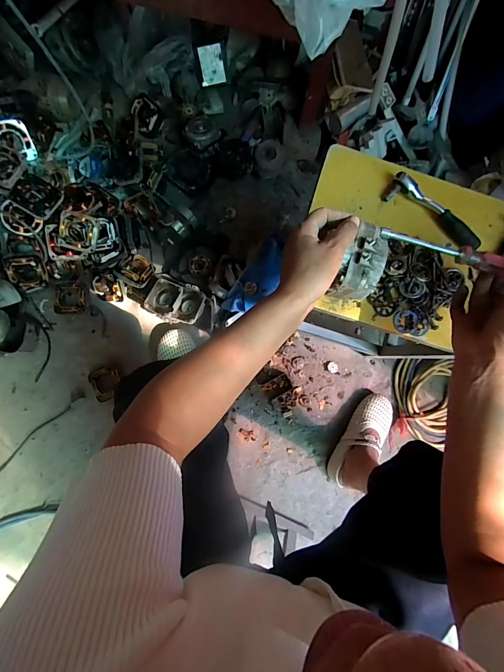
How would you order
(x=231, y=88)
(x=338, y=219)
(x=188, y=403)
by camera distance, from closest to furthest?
1. (x=188, y=403)
2. (x=338, y=219)
3. (x=231, y=88)

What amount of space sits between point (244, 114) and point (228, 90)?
7.3 centimetres

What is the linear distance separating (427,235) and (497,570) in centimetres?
40.2

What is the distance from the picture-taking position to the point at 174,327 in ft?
2.835

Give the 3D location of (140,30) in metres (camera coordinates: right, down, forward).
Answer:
(-0.278, -0.760, 0.805)

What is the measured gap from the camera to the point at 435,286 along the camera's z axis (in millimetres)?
452

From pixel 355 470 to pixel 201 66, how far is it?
43.13 inches

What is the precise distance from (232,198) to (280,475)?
772mm

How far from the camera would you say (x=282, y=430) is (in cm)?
86.0

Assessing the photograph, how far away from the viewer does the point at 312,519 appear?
2.746ft

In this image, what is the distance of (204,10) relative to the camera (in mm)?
343

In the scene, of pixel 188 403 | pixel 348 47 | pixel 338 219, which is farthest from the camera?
pixel 348 47

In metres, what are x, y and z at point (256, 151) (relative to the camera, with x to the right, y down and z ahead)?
(0.011, -0.478, 0.837)

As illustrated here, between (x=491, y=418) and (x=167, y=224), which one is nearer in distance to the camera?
(x=491, y=418)

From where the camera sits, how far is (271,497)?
834mm

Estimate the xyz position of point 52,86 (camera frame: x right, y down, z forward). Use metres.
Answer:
(-0.496, -0.621, 0.806)

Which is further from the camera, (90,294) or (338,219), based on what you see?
(90,294)

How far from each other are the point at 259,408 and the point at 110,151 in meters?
0.776

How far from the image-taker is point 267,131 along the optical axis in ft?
2.954

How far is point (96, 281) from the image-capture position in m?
0.834

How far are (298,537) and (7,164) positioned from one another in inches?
43.18

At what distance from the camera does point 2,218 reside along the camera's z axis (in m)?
0.719
